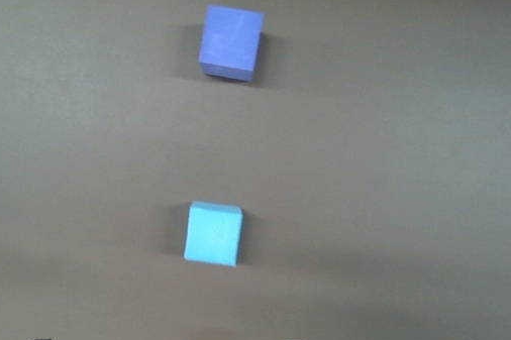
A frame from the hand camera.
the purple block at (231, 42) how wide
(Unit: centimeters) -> 6.3 cm.
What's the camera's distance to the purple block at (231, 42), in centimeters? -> 41.6 cm.
